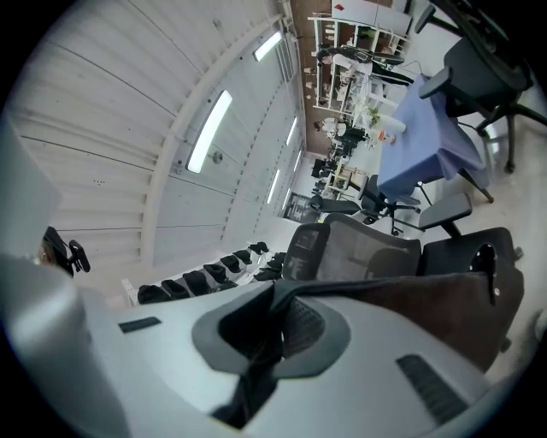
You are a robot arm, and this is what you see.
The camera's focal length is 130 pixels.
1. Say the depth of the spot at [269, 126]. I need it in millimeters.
3337
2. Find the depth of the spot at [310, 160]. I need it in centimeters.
478.7
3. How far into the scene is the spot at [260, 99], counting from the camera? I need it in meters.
2.508
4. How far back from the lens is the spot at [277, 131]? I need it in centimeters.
388.6
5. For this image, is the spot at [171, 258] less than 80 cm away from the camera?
Nope.
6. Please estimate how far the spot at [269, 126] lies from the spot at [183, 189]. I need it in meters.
3.065
